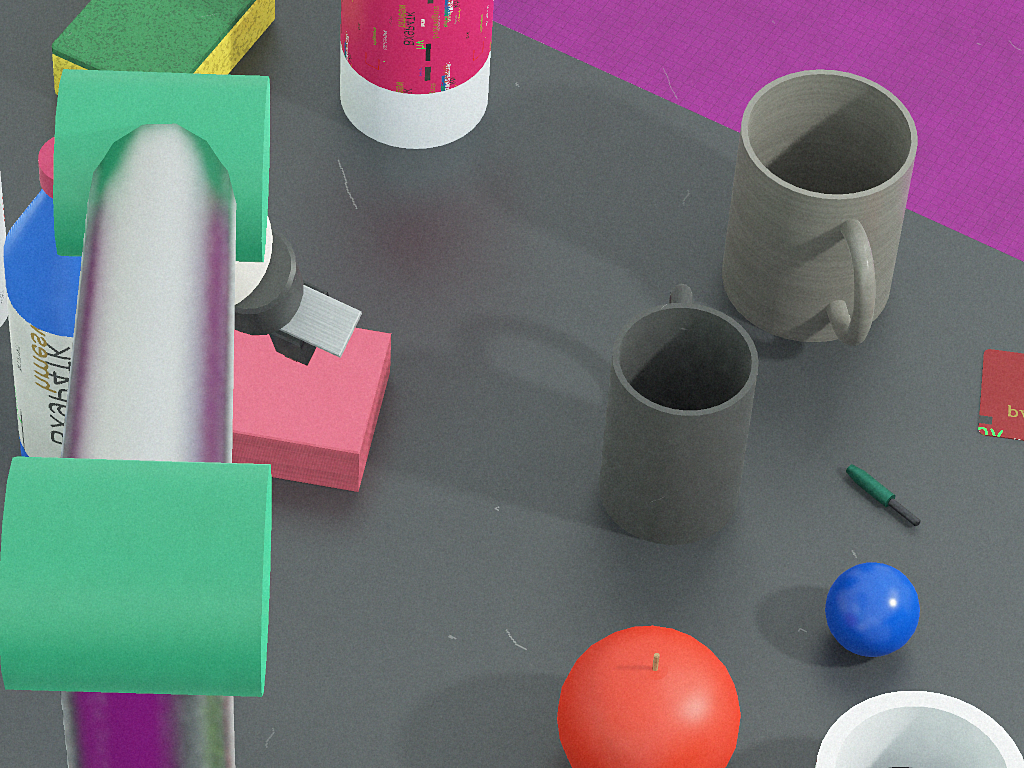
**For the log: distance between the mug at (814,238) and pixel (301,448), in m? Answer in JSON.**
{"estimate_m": 0.26}

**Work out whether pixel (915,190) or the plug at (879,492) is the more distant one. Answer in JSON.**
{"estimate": "pixel (915,190)"}

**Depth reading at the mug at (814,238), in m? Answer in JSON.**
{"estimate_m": 1.78}

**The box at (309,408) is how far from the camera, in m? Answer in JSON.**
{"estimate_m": 1.76}

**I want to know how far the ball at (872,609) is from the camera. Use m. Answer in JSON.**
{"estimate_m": 1.69}

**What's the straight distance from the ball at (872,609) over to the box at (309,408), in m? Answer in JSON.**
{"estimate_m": 0.28}

